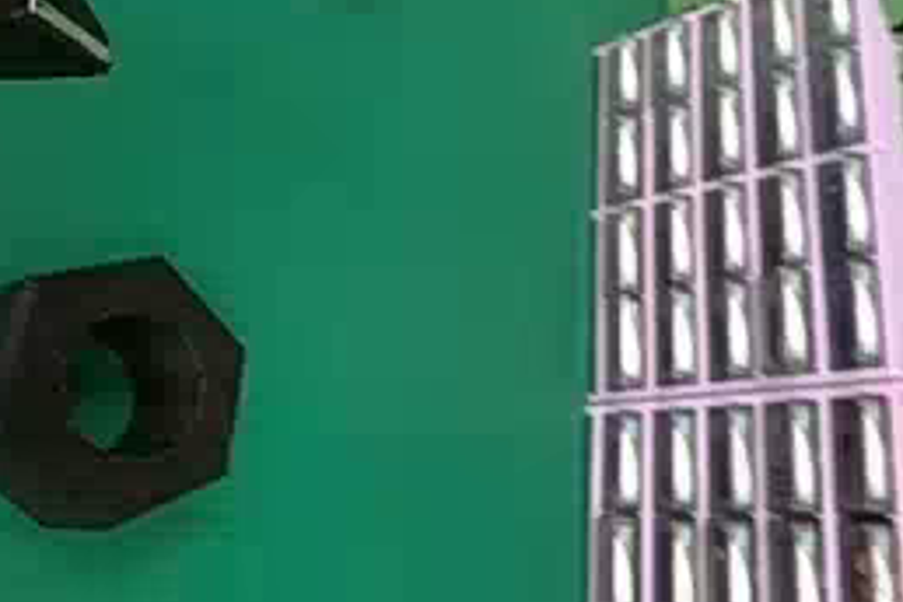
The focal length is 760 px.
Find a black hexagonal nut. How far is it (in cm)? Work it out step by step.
Position in the image: (124, 306)
Edge pixels: (89, 267), (89, 526)
Apparent span = 526 - 267 = 259 px
Real span ≈ 8.5 cm
Distance from the camera = focal length * real span / apparent span = 760 * 8.5 / 259 = 24.9 cm
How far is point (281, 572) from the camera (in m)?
0.36
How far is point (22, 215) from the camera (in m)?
0.28
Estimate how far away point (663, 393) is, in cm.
56.7
